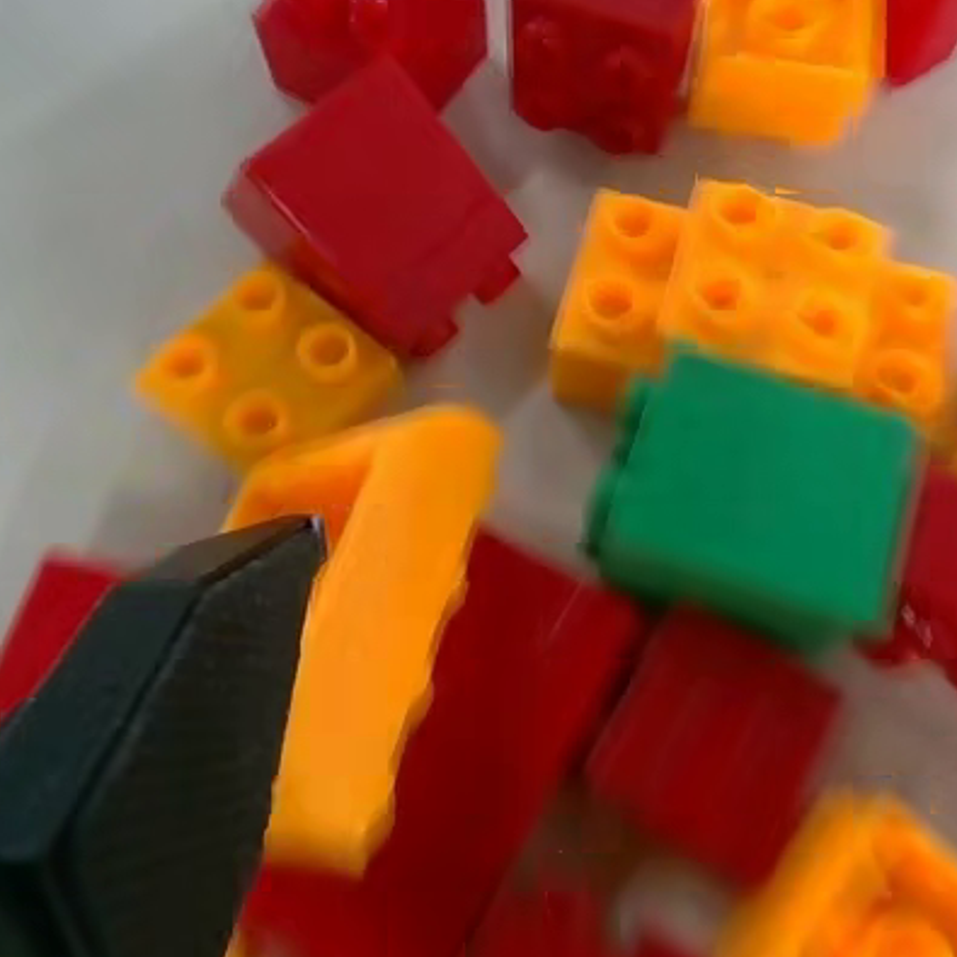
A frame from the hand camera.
With the green block at pixel (752, 500) as the goal, is the required motion of the orange-yellow brick at pixel (272, 369) to the left or to the right in the image?
Answer: Right.
Is a finger opening of 30 mm wide enough for the green block at pixel (752, 500)?
Answer: Nope.
